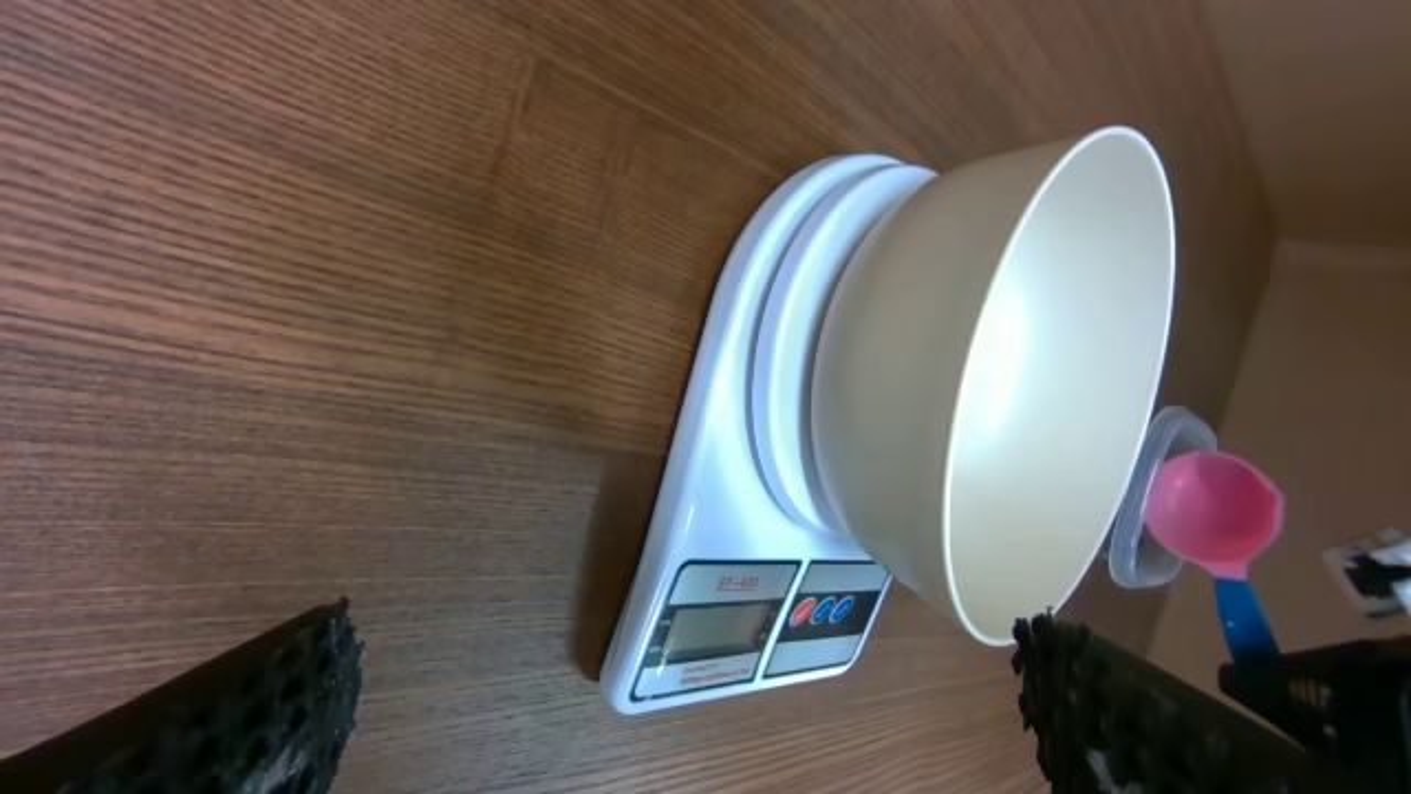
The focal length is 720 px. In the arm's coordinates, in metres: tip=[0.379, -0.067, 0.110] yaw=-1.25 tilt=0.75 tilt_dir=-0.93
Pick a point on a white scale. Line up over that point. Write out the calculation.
White scale: pixel (746, 618)
Spot straight below the gripper: (387, 438)
Gap right in the image ≈ 0.120 m
Gap up in the image ≈ -0.093 m
Image right, in the arm's axes = (cos(yaw), sin(yaw)) = (cos(-1.25), sin(-1.25)) = (0.315, -0.949)
Image up, in the arm's axes = (-sin(yaw), cos(yaw)) = (0.949, 0.315)
Move = gap right × image right + gap up × image up = 0.120 × (0.315, -0.949) + (-0.093) × (0.949, 0.315) = (-0.050, -0.143) m
New position = tip + move = (0.379, -0.067) + (-0.050, -0.143) = (0.329, -0.210) m
Length of the move = √((-0.050)² + (-0.143)²) = 0.151 m
Lined up before moving (within 0.02 m)? 0.151 ≥ 0.02, so no
